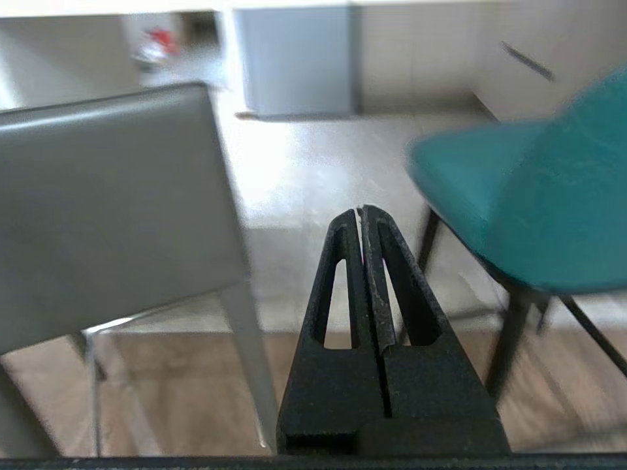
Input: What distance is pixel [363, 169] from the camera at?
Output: Around 1.95m.
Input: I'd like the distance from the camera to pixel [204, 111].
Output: Roughly 0.43m.
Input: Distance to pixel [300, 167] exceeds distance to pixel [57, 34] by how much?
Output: 1.03m more distance.
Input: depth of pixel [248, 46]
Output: Estimated at 2.31m.
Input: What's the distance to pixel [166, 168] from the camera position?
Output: About 0.44m from the camera.
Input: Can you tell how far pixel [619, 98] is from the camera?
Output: I'd estimate 0.33m.
